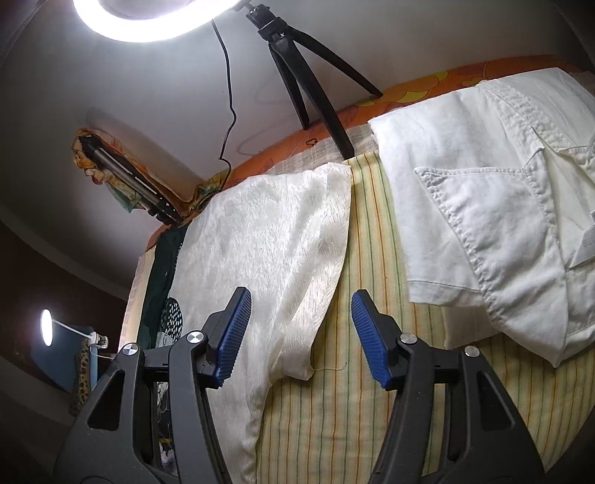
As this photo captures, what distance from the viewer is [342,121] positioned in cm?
28.9

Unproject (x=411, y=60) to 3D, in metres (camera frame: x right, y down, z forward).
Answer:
(0.157, -0.249, 0.221)

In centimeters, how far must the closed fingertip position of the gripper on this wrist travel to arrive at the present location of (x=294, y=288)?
5.0

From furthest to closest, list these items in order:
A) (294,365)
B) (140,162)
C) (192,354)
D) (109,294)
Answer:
1. (109,294)
2. (140,162)
3. (294,365)
4. (192,354)

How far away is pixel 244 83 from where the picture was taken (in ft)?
0.915

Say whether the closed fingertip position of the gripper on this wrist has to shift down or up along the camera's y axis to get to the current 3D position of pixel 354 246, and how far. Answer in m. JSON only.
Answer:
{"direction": "up", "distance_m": 0.030}

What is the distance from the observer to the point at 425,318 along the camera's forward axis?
0.434 feet

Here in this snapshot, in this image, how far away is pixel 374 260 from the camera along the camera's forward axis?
16.2 centimetres

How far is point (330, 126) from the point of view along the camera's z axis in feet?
0.744

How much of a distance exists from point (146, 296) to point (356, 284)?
18.14 inches

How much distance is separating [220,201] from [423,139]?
277 mm

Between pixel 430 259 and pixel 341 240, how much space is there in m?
0.092

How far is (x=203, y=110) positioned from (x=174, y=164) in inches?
6.01

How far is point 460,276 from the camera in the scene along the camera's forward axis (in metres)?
0.079

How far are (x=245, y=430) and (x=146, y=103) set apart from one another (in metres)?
0.504

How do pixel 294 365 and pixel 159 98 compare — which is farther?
pixel 159 98

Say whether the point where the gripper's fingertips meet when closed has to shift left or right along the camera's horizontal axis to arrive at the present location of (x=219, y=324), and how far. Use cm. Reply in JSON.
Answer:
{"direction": "left", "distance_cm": 3.4}

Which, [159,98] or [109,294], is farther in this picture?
[109,294]

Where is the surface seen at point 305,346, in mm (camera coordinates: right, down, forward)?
(4, 79, 155)

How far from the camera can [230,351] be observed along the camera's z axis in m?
0.081

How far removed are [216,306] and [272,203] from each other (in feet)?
0.432

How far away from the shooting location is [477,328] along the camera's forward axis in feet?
0.275

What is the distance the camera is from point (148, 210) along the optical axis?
0.456m

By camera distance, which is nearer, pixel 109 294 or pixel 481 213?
pixel 481 213

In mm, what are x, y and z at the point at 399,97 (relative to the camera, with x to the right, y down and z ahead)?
(136, -192, 250)

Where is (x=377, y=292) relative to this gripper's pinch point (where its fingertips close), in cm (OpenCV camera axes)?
(5.4, 0.2, 2.3)

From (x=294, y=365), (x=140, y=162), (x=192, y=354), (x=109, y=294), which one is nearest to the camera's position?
(x=192, y=354)
